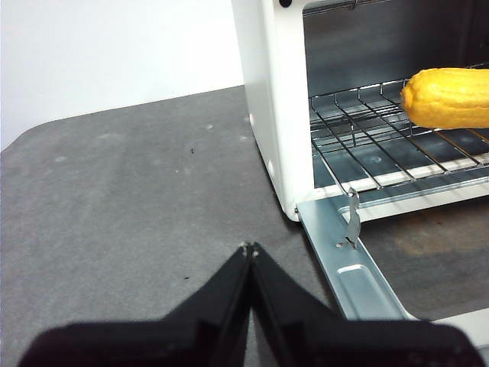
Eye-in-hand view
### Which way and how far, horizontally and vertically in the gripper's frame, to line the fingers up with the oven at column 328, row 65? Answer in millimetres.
Shift 98 millimetres right and 58 millimetres up.

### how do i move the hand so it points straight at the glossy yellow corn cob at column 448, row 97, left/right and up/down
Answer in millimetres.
Slide 141 millimetres right and 42 millimetres up.

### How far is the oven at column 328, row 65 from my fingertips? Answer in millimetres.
Looks like 376 millimetres.

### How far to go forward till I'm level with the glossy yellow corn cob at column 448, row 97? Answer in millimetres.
Approximately 150 millimetres.

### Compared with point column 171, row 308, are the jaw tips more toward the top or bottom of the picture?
The jaw tips are nearer the top of the picture than point column 171, row 308.

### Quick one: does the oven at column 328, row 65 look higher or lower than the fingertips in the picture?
In the picture, the oven at column 328, row 65 appears higher than the fingertips.

